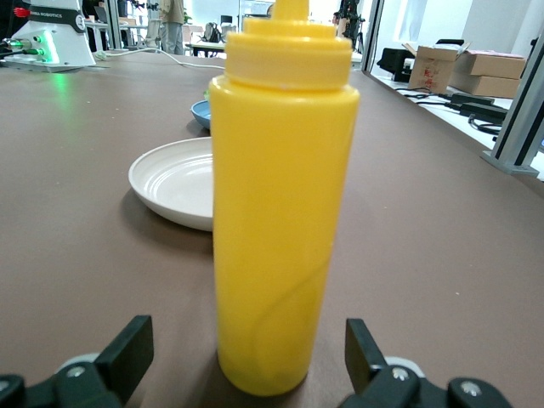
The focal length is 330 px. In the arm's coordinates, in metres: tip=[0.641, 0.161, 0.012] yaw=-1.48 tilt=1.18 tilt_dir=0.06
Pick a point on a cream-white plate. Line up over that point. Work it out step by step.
Cream-white plate: at (171, 178)
Where the gripper would land: (251, 351)
Error right in the image ≈ -0.089 m
Error up in the image ≈ 0.191 m
Image right, in the arm's axes = (cos(yaw), sin(yaw)) = (cos(-1.48), sin(-1.48)) = (0.091, -0.996)
Image up, in the arm's axes = (-sin(yaw), cos(yaw)) = (0.996, 0.091)
Move = error right * image right + error up * image up = -0.089 * (0.091, -0.996) + 0.191 * (0.996, 0.091) = (0.182, 0.106) m
Goal = tip + move = (0.641, 0.161) + (0.182, 0.106) = (0.823, 0.267) m
Distance to move = sqrt(0.182^2 + 0.106^2) = 0.211 m
Lined up to begin with (within 0.02 m)? 0.211 >= 0.02, so no
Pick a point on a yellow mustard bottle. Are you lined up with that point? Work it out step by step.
Yellow mustard bottle: at (284, 104)
Where the gripper would land: (251, 351)
Error right in the image ≈ 0.005 m
Error up in the image ≈ -0.029 m, after correcting for the viewing angle (in raw pixels, the point is above the landing spot)
Image right, in the arm's axes = (cos(yaw), sin(yaw)) = (cos(-1.48), sin(-1.48)) = (0.091, -0.996)
Image up, in the arm's axes = (-sin(yaw), cos(yaw)) = (0.996, 0.091)
Move = error right * image right + error up * image up = 0.005 * (0.091, -0.996) + (-0.029) * (0.996, 0.091) = (-0.028, -0.008) m
Goal = tip + move = (0.641, 0.161) + (-0.028, -0.008) = (0.613, 0.153) m
Distance to move = sqrt((-0.028)^2 + (-0.008)^2) = 0.029 m
Lined up (within 0.02 m)? 0.029 >= 0.02, so no
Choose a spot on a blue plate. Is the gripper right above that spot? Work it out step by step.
Blue plate: at (201, 108)
Where the gripper would land: (251, 351)
Error right in the image ≈ -0.101 m
Error up in the image ≈ 0.427 m
Image right, in the arm's axes = (cos(yaw), sin(yaw)) = (cos(-1.48), sin(-1.48)) = (0.091, -0.996)
Image up, in the arm's axes = (-sin(yaw), cos(yaw)) = (0.996, 0.091)
Move = error right * image right + error up * image up = -0.101 * (0.091, -0.996) + 0.427 * (0.996, 0.091) = (0.416, 0.139) m
Goal = tip + move = (0.641, 0.161) + (0.416, 0.139) = (1.057, 0.300) m
Distance to move = sqrt(0.416^2 + 0.139^2) = 0.439 m
Lined up (within 0.02 m)? 0.439 >= 0.02, so no
